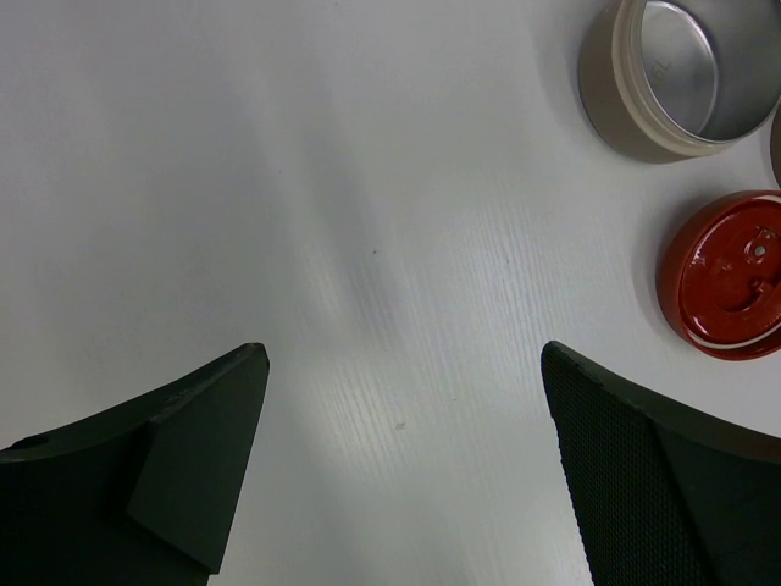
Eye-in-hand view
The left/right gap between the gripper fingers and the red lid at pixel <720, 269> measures 0.218 m right.
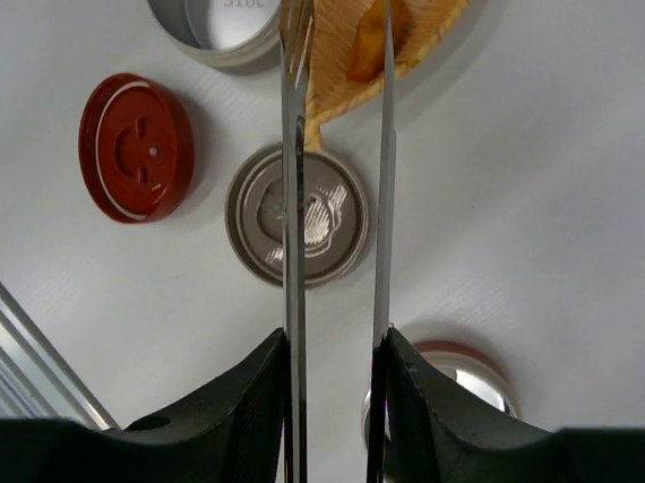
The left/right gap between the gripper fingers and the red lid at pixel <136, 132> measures 0.165 m left.
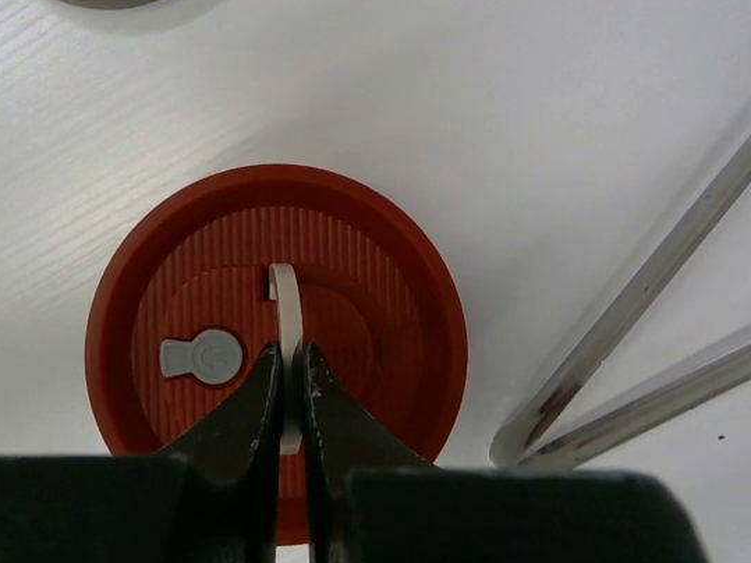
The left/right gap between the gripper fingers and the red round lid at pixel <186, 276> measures 0.032 m left.
